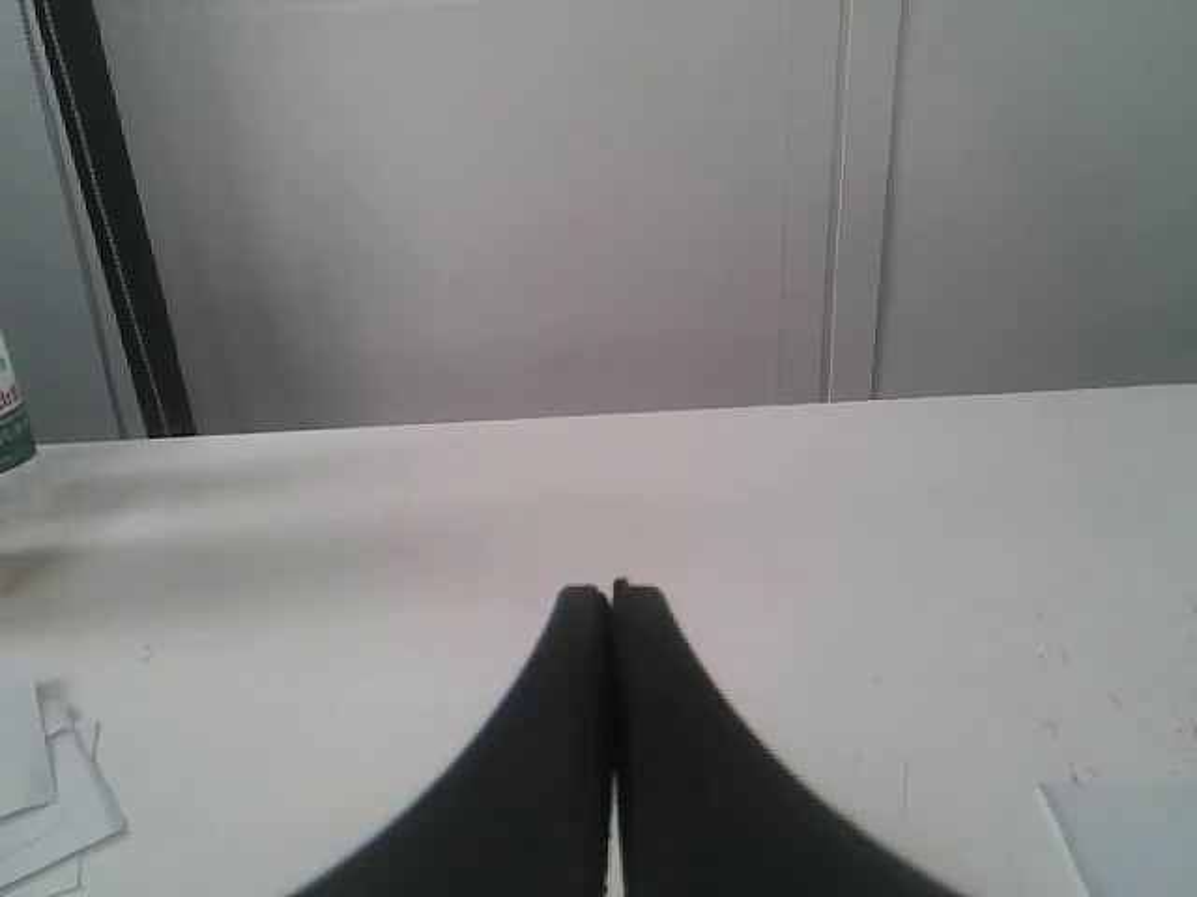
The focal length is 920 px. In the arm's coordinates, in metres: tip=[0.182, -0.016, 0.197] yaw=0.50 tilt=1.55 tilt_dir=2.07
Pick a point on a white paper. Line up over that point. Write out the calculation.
White paper: pixel (43, 836)
Spot straight below the gripper: below the picture
Gap right in the picture ~ -0.221 m
Gap up in the picture ~ 0.181 m
Picture right, in the arm's axes = (cos(yaw), sin(yaw)) = (cos(0.50), sin(0.50)) = (0.878, 0.479)
Picture up, in the arm's axes = (-sin(yaw), cos(yaw)) = (-0.479, 0.878)
Move = gap right * picture right + gap up * picture up = -0.221 * (0.878, 0.479) + 0.181 * (-0.479, 0.878) = (-0.281, 0.053) m
New position = tip + move = (0.182, -0.016) + (-0.281, 0.053) = (-0.099, 0.037) m
Distance to move = sqrt((-0.281)**2 + 0.053**2) = 0.286 m
Lined up before moving (within 0.02 m)? 0.286 >= 0.02, so no
